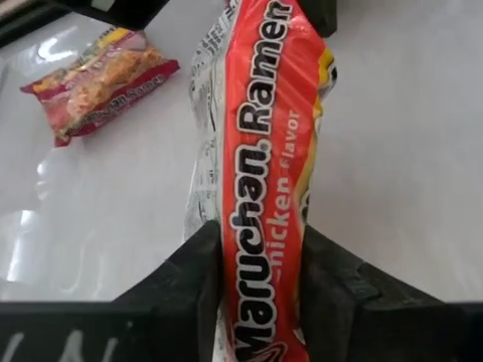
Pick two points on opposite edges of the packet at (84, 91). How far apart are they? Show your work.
Real size ≈ 11.6 cm
Opposite edges: (47, 116), (152, 46)
Apparent size = sqrt((152 - 47)^2 + (116 - 46)^2) = 126 px
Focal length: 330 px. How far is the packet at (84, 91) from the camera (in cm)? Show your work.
Distance = focal length * real size / apparent size = 330 * 11.6 / 126 = 30.4 cm
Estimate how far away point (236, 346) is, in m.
0.09
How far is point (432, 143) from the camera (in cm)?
18.6
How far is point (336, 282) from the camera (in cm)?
6.8
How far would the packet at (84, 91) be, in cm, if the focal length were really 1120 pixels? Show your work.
Distance = focal length * real size / apparent size = 1120 * 11.6 / 126 = 103.1 cm
